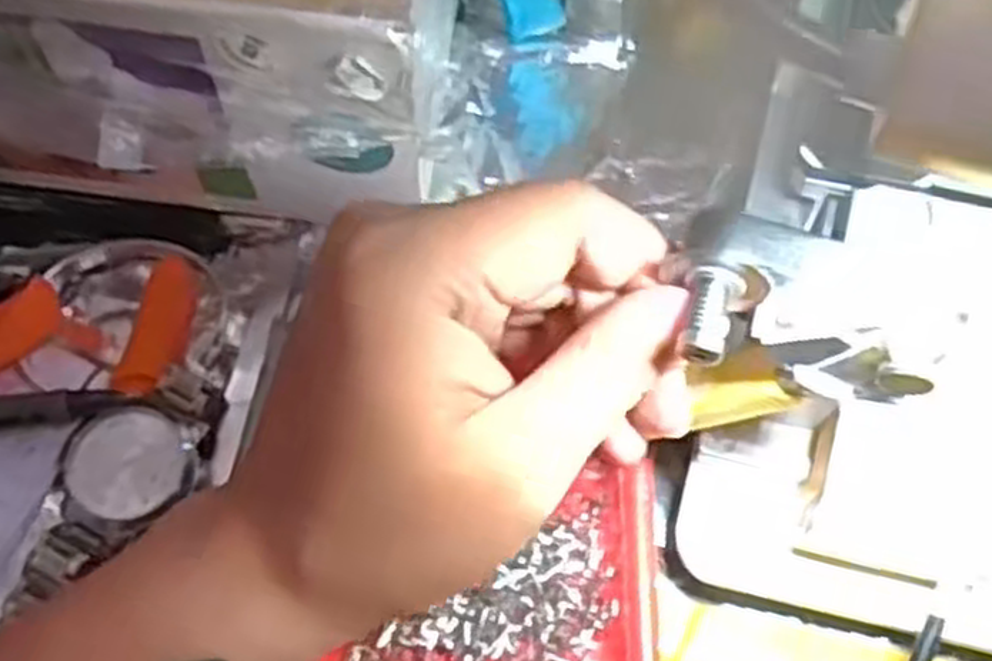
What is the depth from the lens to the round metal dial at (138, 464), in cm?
33.8
